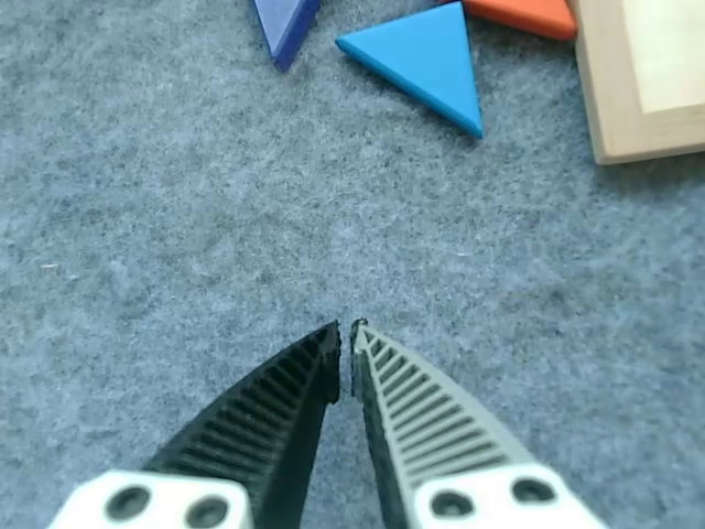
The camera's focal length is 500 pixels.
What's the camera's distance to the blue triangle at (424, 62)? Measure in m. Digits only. 0.122
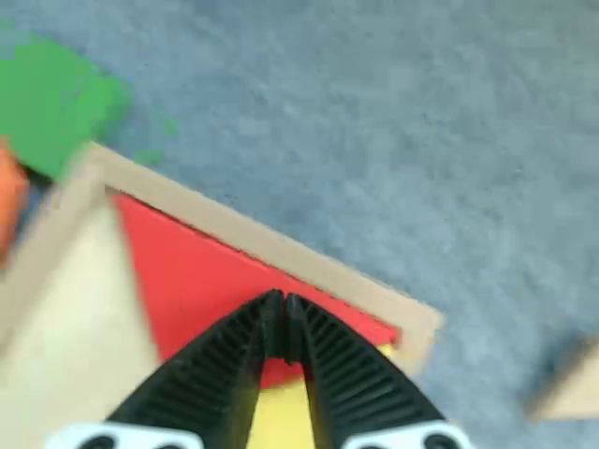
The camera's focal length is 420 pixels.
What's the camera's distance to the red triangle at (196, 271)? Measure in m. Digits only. 0.121
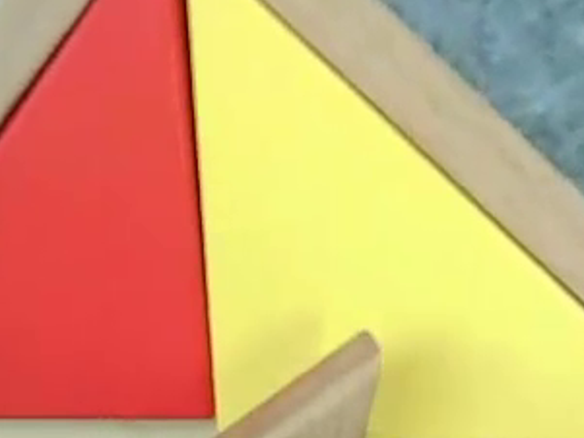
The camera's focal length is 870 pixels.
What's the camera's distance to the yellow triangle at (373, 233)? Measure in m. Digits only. 0.113
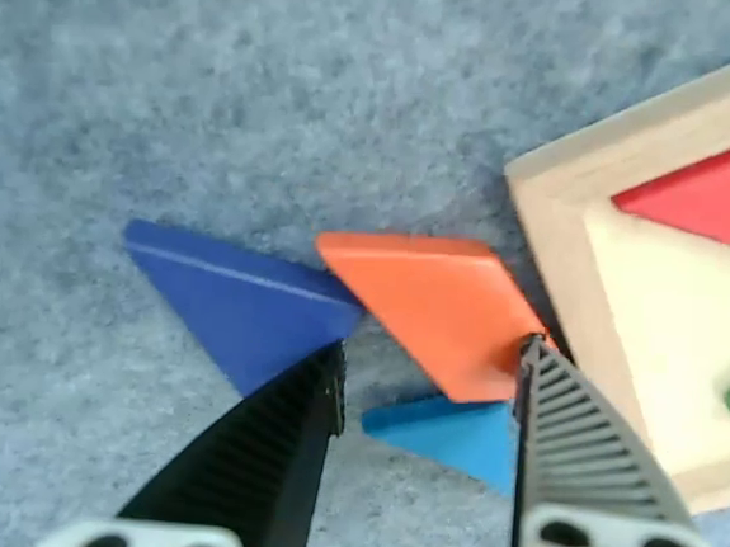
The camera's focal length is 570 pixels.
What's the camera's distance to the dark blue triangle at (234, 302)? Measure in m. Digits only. 0.104
